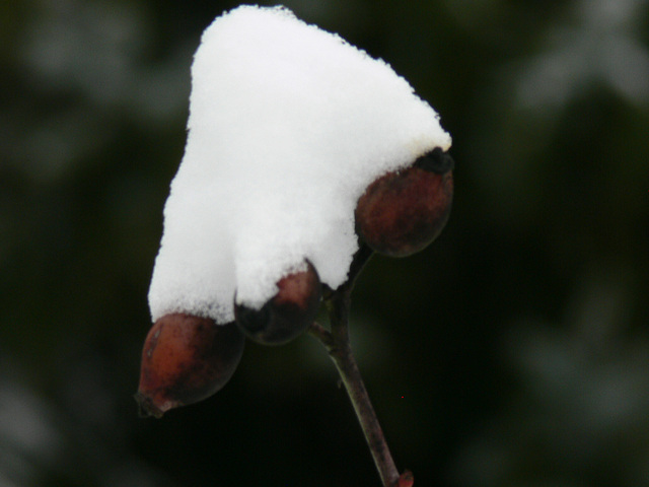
Prompt: Tell me the distance from the viewpoint to the dark red berry located at (186, 361).
Response: Looks like 5.7 inches.

Prompt: What's the distance from my viewpoint to the snow-covered fruit located at (407, 206)?
Response: Somewhere near 5.6 inches.

Prompt: How far away does the spot at (274, 335) sit from the point where this was shot?
Response: It's roughly 5.2 inches from the lens.

Prompt: What's the distance from my viewpoint to the spot at (251, 227)?
Response: Roughly 5.3 inches from the viewpoint.

Prompt: Judging from the image, how far is the snow-covered fruit located at (407, 206) from the dark red berry located at (186, 361)?
Response: About 1.3 inches.

